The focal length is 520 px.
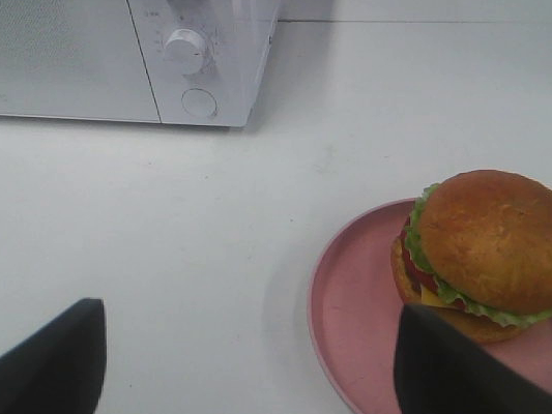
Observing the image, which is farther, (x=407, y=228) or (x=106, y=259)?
(x=106, y=259)

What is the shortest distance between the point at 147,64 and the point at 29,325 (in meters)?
0.255

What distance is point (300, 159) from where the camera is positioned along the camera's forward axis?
1.698ft

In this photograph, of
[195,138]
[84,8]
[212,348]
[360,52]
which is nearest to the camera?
[212,348]

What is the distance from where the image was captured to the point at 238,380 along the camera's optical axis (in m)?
0.373

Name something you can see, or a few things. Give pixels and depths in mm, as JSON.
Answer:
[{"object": "burger", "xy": [492, 252], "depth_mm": 319}, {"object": "round pink plate", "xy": [365, 326], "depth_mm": 390}]

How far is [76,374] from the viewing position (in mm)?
94

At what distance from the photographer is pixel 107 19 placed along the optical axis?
460 mm

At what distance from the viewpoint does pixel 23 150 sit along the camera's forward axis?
1.808 ft

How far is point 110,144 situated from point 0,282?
181mm

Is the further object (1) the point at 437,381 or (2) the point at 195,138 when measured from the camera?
(2) the point at 195,138

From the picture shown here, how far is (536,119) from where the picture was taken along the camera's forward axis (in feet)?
1.761

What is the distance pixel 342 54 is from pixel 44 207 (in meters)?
0.383

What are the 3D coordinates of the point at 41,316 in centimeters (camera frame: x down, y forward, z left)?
(8.9, 41.6, 19.0)

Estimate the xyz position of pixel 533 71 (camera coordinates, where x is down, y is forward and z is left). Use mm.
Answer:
(-149, 588, -284)

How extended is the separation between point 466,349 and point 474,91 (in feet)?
1.721

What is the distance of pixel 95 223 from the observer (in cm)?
47.8

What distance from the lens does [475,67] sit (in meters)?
0.600
